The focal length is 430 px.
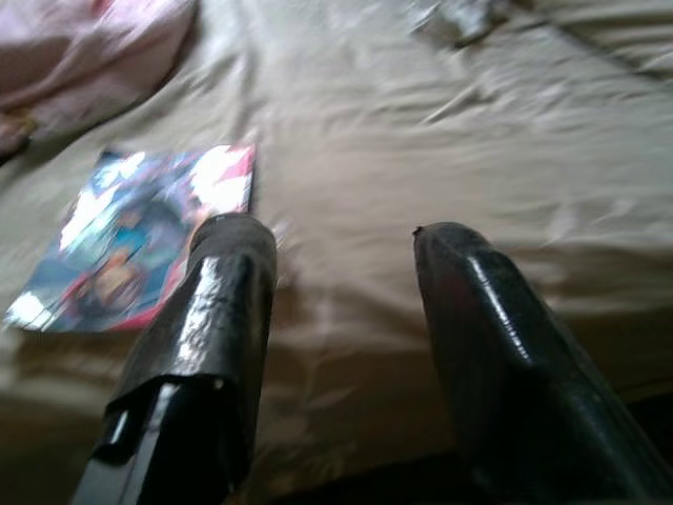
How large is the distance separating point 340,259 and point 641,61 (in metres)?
0.575

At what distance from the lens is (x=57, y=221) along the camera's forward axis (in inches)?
14.13

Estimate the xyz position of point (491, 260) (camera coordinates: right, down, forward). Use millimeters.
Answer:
(26, 2, 72)

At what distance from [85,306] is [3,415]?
0.253 feet

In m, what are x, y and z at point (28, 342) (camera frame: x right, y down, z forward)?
(-0.202, 0.062, 0.276)

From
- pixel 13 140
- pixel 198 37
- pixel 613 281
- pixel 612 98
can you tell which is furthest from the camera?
pixel 198 37

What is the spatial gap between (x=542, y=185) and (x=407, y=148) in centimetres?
14.1

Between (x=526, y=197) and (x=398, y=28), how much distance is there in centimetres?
45.7

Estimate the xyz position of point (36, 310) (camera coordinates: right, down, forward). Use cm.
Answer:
(-20.0, 4.2, 28.1)

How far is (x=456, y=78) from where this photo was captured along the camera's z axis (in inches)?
23.33

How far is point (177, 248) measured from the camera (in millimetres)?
326

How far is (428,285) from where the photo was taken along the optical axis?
0.094 metres

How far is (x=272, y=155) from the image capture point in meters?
0.442

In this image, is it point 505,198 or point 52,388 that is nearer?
point 52,388

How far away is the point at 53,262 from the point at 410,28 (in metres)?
0.647

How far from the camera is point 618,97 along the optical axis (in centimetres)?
56.2

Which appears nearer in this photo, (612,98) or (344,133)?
(344,133)

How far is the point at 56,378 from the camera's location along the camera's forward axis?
0.270 meters

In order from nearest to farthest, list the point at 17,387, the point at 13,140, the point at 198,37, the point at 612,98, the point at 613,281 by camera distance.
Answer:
the point at 17,387 < the point at 613,281 < the point at 13,140 < the point at 612,98 < the point at 198,37

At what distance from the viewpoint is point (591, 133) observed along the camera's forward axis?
49.1cm

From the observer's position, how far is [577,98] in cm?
56.0

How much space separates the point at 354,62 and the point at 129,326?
49.5cm

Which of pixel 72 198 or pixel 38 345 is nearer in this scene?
pixel 38 345
